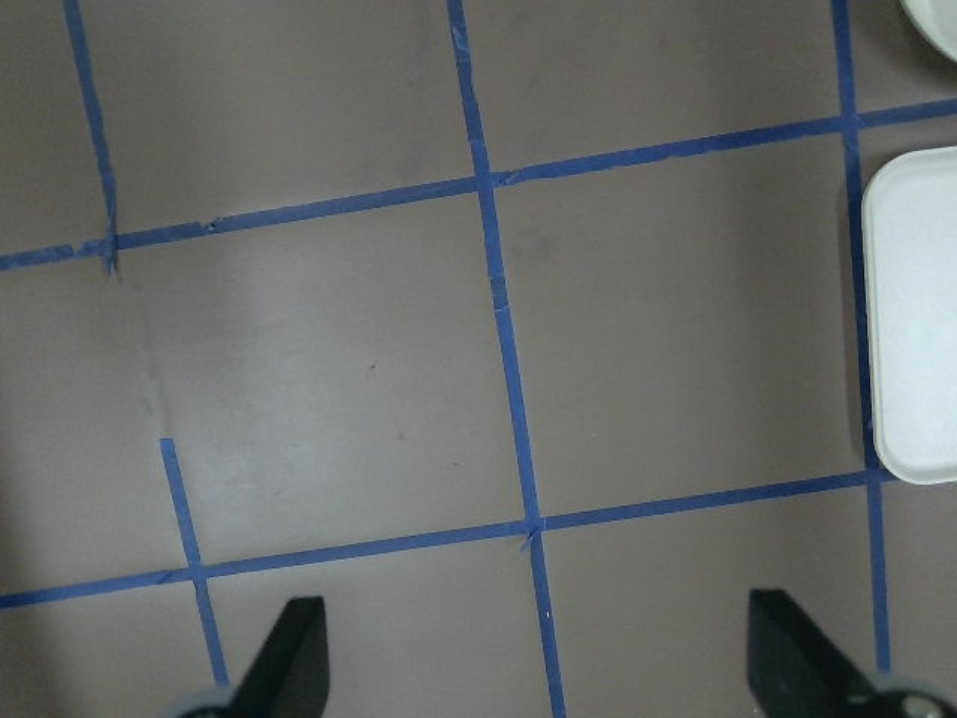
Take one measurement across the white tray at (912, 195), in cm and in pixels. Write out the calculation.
Real size ≈ 22.0 cm
Opposite edges: (909, 154), (909, 480)
Size in pixels = 480 - 154 = 326 px
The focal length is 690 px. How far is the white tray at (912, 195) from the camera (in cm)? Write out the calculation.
Distance = focal length × real size / size in pixels = 690 × 22.0 / 326 = 46.6 cm
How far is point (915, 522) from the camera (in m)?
0.488
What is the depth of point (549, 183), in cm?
45.5
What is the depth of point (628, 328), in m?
0.469
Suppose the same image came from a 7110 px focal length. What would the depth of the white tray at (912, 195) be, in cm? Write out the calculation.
Distance = focal length × real size / size in pixels = 7110 × 22.0 / 326 = 479.8 cm
